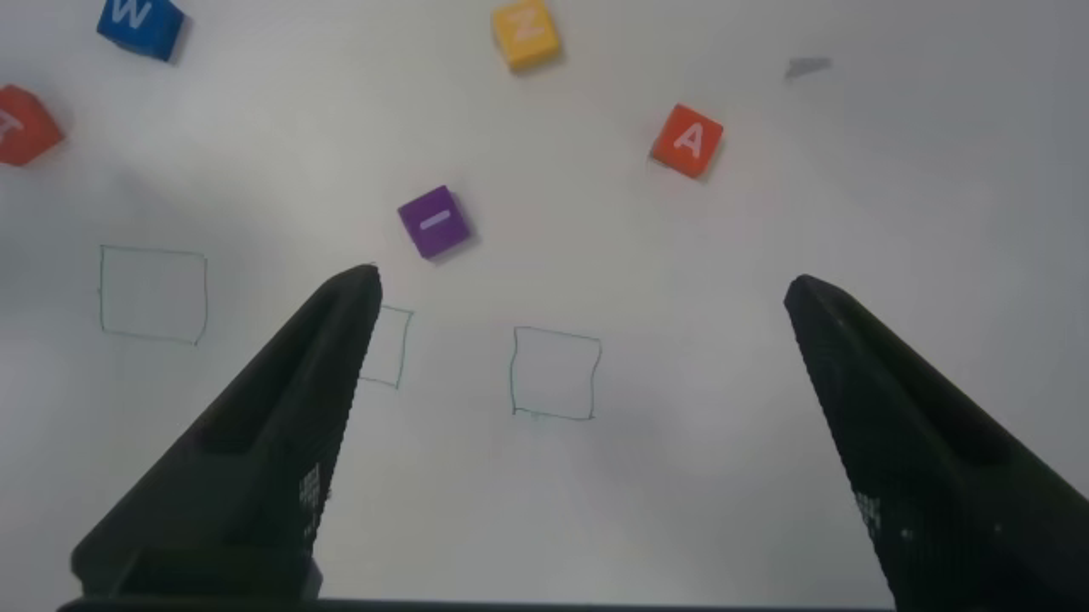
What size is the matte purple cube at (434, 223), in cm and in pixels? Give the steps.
Actual size ≈ 3.0 cm
Edges: (422, 198), (447, 248)
Apparent size = √((447 − 422)² + (248 − 198)²) = 56 px
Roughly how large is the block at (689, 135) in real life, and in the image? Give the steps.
Actual size ≈ 3.2 cm
Edges: (674, 168), (700, 115)
Apparent size = √((700 − 674)² + (168 − 115)²) = 59 px
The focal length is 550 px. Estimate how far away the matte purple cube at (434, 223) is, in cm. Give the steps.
Distance from the camera = focal length × actual size / apparent size = 550 × 3.0 / 56 = 29.5 cm
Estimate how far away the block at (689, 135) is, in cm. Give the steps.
Distance from the camera = focal length × actual size / apparent size = 550 × 3.2 / 59 = 29.8 cm
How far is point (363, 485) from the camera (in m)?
0.311
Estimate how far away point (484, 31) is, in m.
0.314
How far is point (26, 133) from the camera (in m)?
0.287
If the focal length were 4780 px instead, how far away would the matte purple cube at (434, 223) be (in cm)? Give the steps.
Distance from the camera = focal length × actual size / apparent size = 4780 × 3.0 / 56 = 256.1 cm
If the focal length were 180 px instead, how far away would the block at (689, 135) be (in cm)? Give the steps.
Distance from the camera = focal length × actual size / apparent size = 180 × 3.2 / 59 = 9.8 cm
